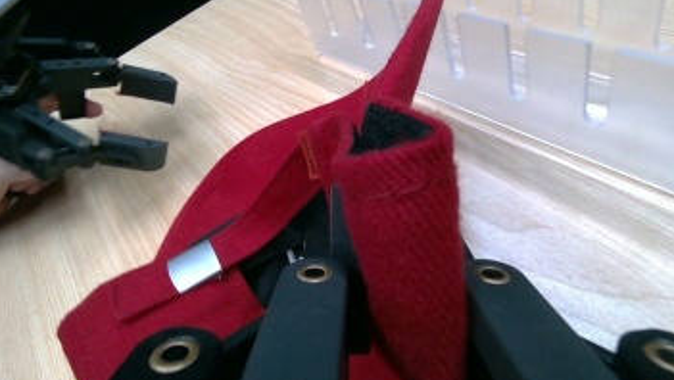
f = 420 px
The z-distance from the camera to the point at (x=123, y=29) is 69cm.
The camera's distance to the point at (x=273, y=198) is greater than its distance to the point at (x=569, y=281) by 3cm.
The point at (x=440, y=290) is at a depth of 7cm.
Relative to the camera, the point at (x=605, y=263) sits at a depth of 18cm.
